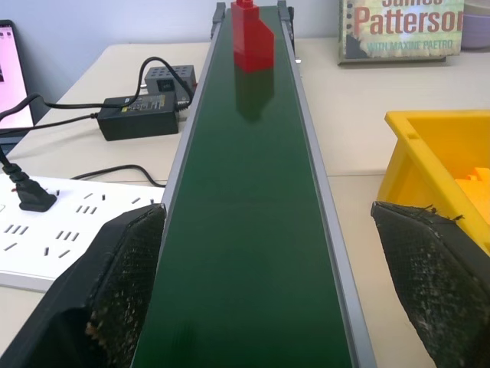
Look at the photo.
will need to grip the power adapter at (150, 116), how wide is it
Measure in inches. About 1.7 in
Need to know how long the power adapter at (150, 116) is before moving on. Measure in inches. About 3.6 in
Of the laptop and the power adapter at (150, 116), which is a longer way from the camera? The laptop
